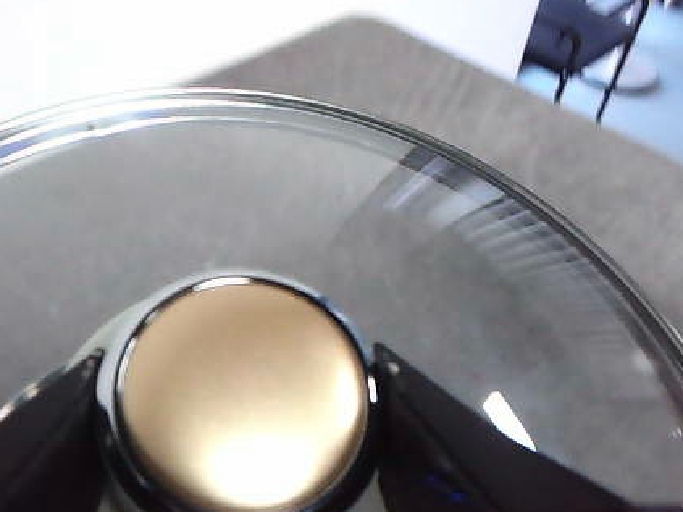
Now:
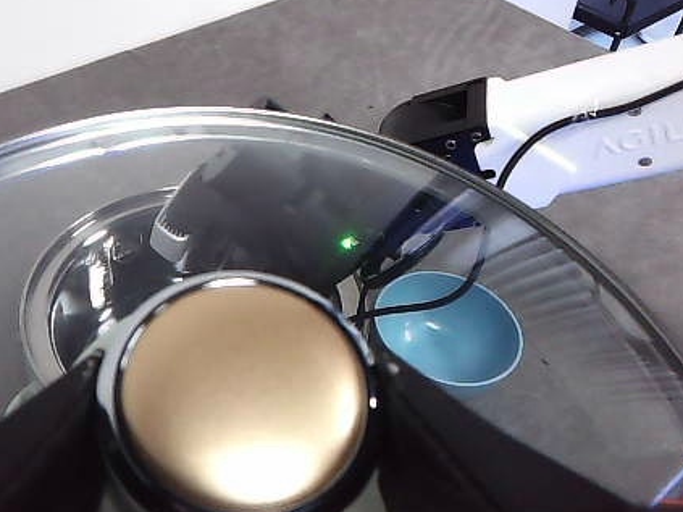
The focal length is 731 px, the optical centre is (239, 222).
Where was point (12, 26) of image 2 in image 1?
out of view
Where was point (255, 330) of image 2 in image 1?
moved
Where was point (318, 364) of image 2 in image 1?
moved
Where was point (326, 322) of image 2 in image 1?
moved
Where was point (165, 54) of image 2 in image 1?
hidden
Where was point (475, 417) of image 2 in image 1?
on the gripper
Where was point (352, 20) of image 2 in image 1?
[311, 88]
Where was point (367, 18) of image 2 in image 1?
[326, 86]
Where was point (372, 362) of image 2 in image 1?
on the gripper
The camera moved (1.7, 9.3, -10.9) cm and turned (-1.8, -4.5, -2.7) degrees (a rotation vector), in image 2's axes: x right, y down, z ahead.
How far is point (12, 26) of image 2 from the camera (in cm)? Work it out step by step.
Same point in image 1: out of view, so can't triangulate
Depth ≈ 89.5 cm
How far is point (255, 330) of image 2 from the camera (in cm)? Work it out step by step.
Same point in image 1: it moved, so can't triangulate
Depth ≈ 11.3 cm
